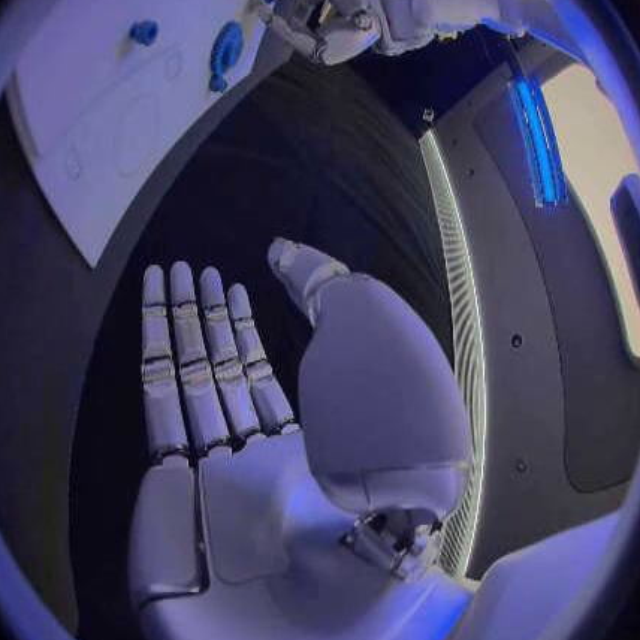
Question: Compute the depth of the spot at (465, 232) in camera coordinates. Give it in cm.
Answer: 164.0

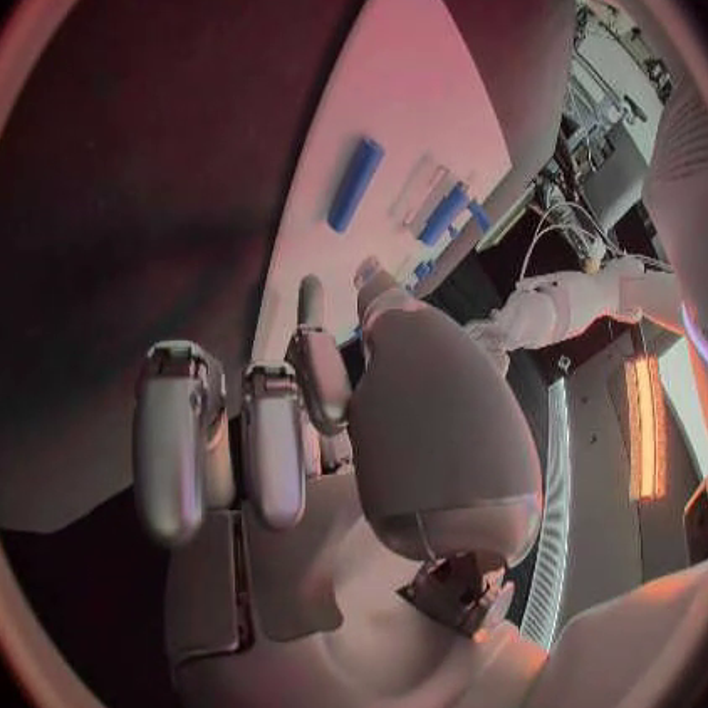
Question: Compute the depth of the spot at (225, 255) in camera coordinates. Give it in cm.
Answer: 11.0

